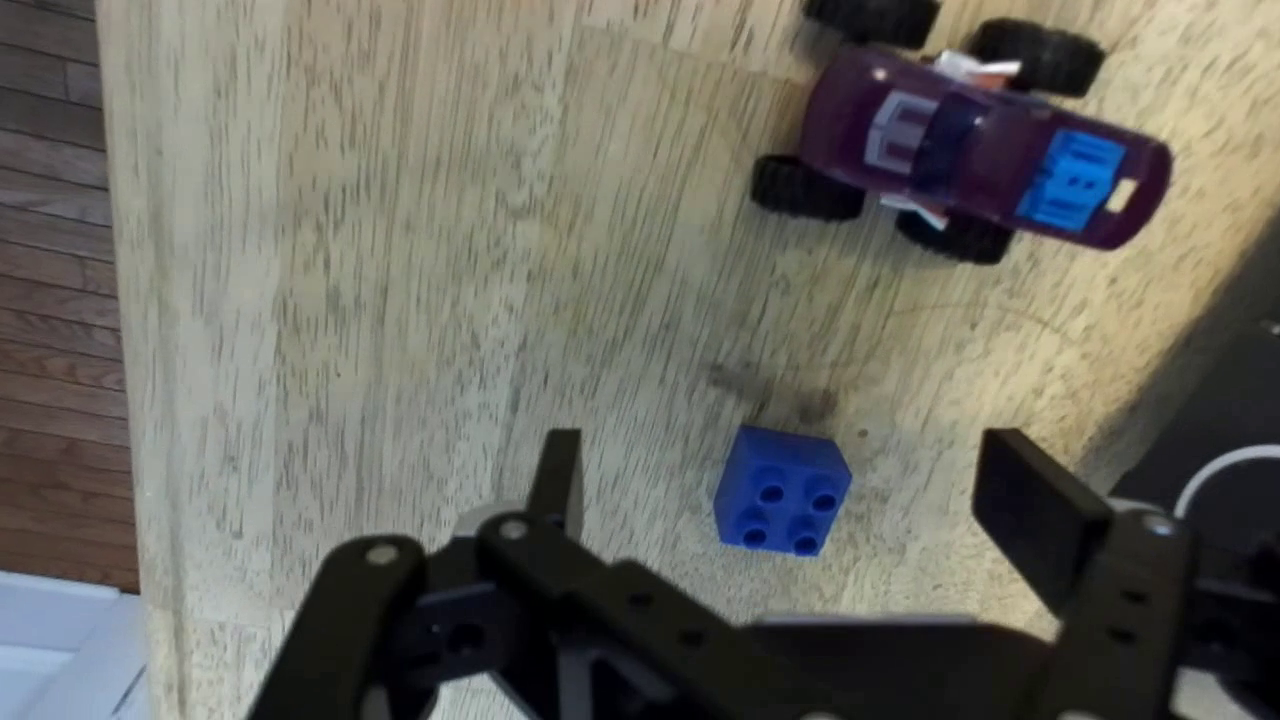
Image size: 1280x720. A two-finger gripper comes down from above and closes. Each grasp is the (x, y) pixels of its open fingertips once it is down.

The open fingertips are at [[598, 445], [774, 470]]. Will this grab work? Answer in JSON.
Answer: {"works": false, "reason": "finger_hits_object"}

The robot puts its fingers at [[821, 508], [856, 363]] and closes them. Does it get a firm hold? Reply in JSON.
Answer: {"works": false, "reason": "finger_hits_object"}

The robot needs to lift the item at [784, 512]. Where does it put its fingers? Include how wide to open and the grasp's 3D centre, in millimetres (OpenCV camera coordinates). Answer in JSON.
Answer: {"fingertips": [[690, 466], [856, 493]], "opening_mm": 55, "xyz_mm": [40, 36, 229]}

